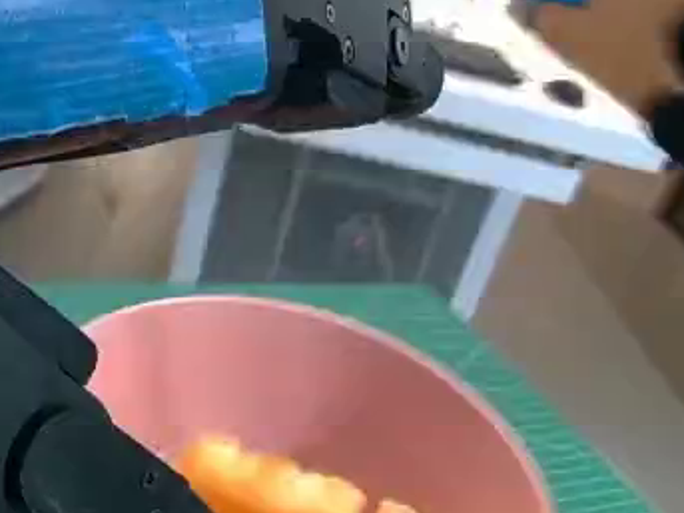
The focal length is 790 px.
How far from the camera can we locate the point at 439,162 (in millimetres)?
1224

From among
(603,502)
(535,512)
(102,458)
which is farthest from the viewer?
(603,502)

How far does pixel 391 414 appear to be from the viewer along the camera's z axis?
0.38m

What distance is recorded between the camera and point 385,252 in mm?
1521

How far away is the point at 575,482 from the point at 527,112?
2.626ft

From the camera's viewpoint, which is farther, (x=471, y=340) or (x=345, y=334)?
(x=471, y=340)

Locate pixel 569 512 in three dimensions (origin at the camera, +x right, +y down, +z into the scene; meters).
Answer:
(0.125, 0.142, 0.449)

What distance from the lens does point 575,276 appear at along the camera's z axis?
2.79 m

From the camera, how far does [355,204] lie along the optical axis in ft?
4.82

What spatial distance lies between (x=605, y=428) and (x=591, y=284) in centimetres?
86.7

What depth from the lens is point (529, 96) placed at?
125.0 centimetres

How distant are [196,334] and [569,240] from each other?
288.1cm

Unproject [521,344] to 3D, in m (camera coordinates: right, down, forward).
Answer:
(0.499, 0.245, 2.256)

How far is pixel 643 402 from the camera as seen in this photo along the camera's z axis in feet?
7.09

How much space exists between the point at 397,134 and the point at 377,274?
408 mm

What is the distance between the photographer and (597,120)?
4.060 feet

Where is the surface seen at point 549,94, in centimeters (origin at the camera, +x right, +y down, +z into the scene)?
(33.4, -26.3, 129.7)

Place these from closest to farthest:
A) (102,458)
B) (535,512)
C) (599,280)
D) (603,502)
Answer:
(102,458), (535,512), (603,502), (599,280)

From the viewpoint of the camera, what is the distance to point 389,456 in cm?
37.5

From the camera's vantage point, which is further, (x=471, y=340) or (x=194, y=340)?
(x=471, y=340)

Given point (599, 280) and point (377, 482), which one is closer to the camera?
point (377, 482)

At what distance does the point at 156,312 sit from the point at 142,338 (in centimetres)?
1.3

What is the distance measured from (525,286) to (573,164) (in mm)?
1393
